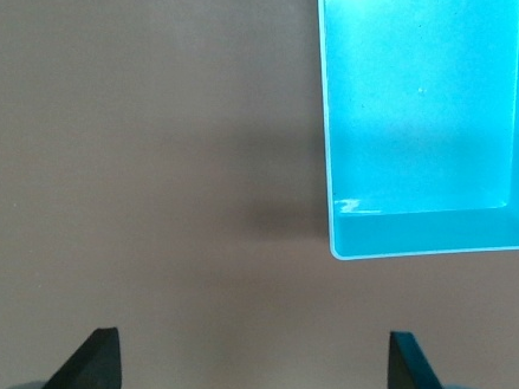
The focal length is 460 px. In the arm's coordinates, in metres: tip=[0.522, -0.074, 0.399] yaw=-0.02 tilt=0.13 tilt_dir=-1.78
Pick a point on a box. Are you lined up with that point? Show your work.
Box: pixel (452, 86)
Where the gripper would land: (284, 147)
Error right in the picture ≈ 0.195 m
Error up in the picture ≈ 0.070 m
Picture right, in the arm's axes = (cos(yaw), sin(yaw)) = (cos(-0.02), sin(-0.02)) = (1.000, -0.020)
Picture up, in the arm's axes = (-sin(yaw), cos(yaw)) = (0.020, 1.000)
Move = error right × picture right + error up × picture up = 0.195 × (1.000, -0.020) + 0.070 × (0.020, 1.000) = (0.196, 0.066) m
Goal = tip + move = (0.522, -0.074) + (0.196, 0.066) = (0.718, -0.008) m
Length of the move = √(0.196² + 0.066²) = 0.207 m
Lined up (within 0.02 m)? 0.207 ≥ 0.02, so no
